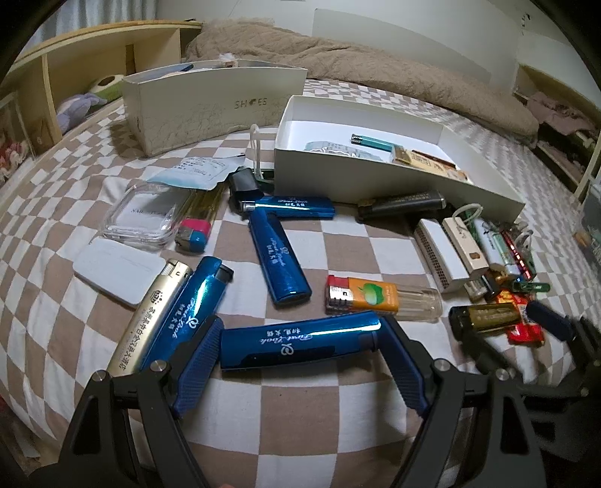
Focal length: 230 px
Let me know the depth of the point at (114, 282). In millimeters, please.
113 millimeters
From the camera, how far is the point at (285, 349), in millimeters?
101 millimeters
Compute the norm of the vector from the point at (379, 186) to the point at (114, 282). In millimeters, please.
219 millimeters
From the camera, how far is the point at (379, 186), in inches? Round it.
7 inches
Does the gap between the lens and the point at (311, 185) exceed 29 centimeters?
no
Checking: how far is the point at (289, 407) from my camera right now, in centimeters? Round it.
9 centimeters
